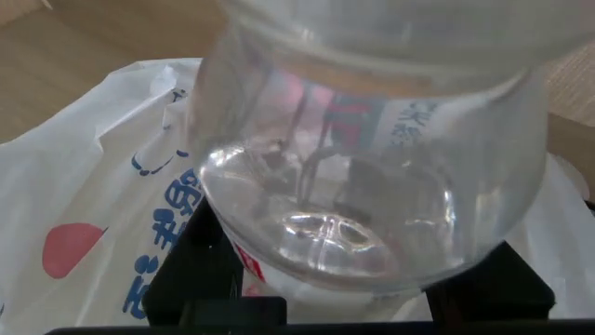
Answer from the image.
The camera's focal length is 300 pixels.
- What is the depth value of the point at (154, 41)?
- Approximately 353 millimeters
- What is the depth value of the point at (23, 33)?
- Approximately 365 millimeters
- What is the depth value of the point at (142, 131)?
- Approximately 136 millimeters
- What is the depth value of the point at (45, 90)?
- Approximately 308 millimeters
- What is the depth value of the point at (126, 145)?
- Approximately 135 millimeters
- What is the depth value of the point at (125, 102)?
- Approximately 133 millimeters
